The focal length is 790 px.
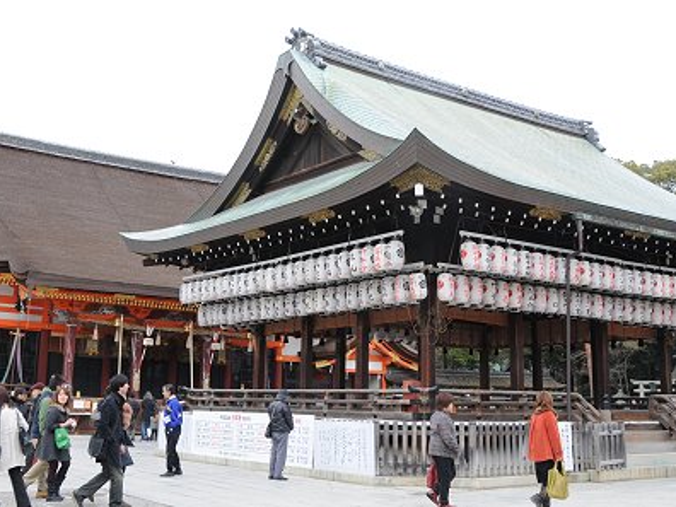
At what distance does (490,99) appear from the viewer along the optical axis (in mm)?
25043

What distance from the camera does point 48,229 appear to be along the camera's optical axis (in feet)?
96.6

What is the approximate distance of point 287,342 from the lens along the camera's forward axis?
31.0 m

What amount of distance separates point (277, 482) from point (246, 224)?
600 centimetres

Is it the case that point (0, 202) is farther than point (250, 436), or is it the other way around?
point (0, 202)

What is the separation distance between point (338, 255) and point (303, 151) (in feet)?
16.5

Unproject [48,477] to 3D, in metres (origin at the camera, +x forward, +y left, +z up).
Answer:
(11.02, 4.09, -3.16)

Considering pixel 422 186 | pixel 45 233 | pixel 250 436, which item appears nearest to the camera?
pixel 422 186

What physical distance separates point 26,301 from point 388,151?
16035 mm

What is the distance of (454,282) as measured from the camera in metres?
14.9

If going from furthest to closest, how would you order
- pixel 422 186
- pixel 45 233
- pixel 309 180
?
pixel 45 233 > pixel 309 180 > pixel 422 186

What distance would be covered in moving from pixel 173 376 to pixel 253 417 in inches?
512

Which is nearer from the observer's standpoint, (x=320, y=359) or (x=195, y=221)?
(x=195, y=221)

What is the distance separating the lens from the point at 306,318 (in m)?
18.8

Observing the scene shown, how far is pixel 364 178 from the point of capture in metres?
14.5

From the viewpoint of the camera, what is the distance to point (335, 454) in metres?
14.5

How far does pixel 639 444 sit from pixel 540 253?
4.88 m

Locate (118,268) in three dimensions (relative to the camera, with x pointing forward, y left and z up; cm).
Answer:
(2757, 773, -54)

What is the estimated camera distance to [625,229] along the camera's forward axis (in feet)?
55.8

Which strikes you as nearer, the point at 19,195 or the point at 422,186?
the point at 422,186

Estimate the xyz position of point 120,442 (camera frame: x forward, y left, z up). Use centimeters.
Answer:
(1043, 290, -253)

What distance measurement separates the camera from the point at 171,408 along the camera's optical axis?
15.2 meters

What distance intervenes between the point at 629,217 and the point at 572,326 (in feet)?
12.9
